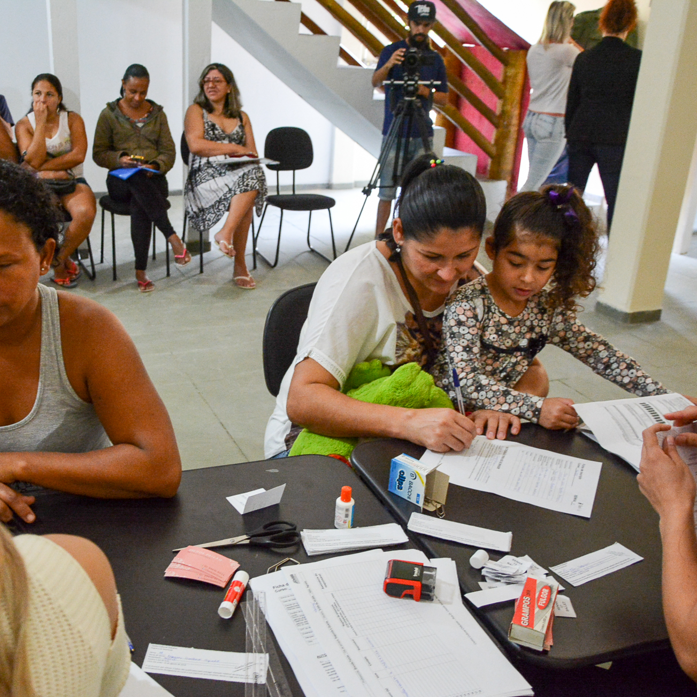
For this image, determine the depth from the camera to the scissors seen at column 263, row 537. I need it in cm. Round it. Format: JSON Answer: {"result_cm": 119}
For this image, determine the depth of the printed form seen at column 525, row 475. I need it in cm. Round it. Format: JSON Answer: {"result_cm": 134}
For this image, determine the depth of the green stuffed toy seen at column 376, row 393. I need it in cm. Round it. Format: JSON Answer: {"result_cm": 147}
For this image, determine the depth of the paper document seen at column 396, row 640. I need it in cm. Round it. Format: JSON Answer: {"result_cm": 104}
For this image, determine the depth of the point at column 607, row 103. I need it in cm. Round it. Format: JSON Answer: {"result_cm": 359}
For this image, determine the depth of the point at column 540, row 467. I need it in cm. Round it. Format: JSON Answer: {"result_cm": 136}
